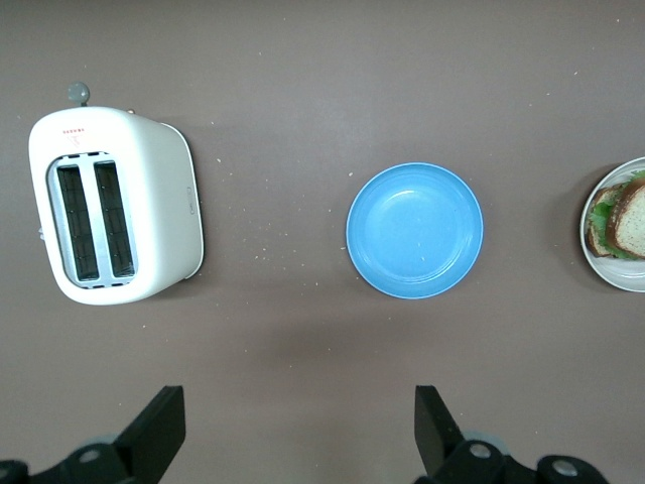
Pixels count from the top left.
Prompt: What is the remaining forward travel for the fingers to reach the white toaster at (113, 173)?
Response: Around 302 millimeters to go.

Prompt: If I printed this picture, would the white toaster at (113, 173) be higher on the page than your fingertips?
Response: Yes.

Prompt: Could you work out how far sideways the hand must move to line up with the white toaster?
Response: Roughly 239 millimeters to the left for the white toaster.

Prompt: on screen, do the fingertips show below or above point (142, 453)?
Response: In the photo, the fingertips are above point (142, 453).

